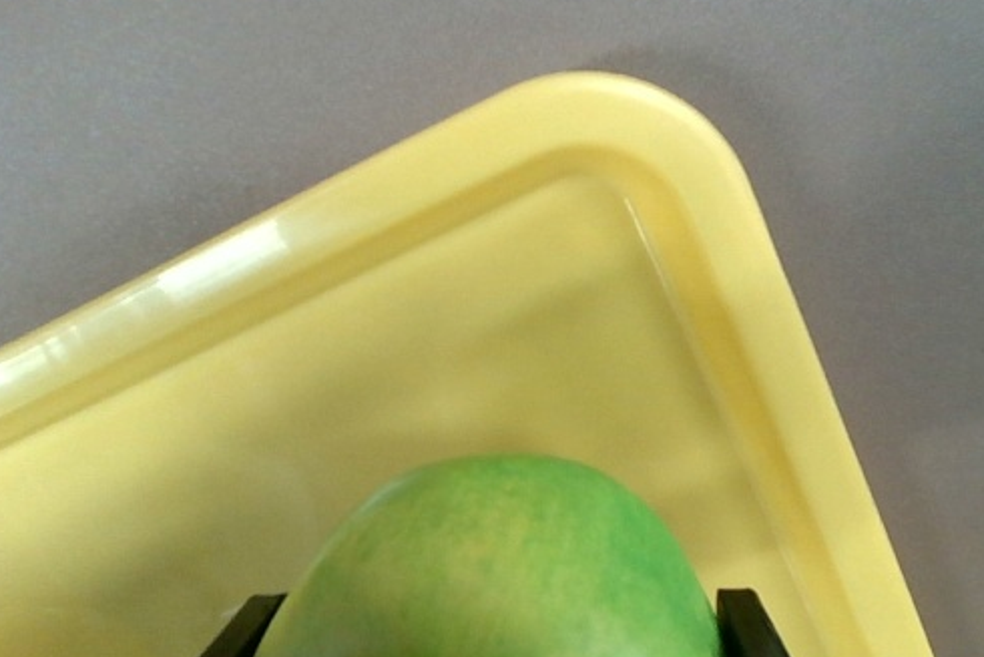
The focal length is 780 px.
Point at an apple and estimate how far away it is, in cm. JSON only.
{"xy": [499, 635], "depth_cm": 10.9}
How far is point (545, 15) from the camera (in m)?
0.176
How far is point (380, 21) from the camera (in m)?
0.178
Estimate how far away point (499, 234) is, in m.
0.186
